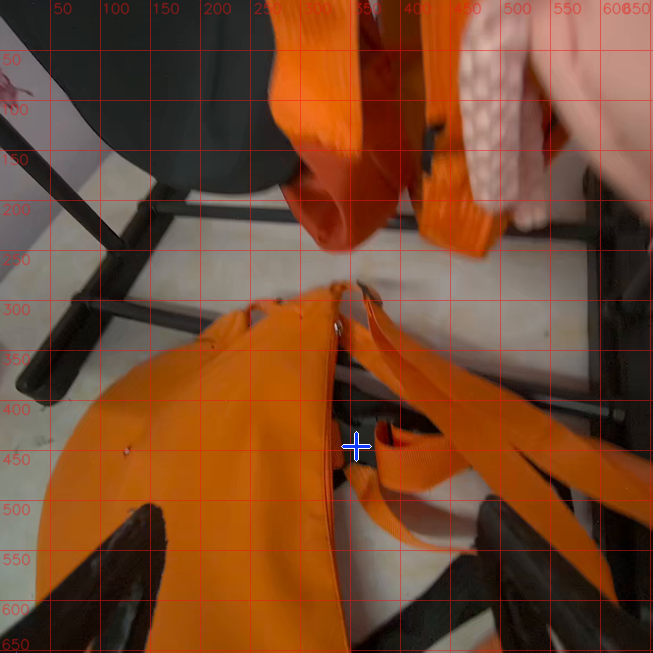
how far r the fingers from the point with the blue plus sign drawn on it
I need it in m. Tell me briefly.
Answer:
Close to 0.202 m.
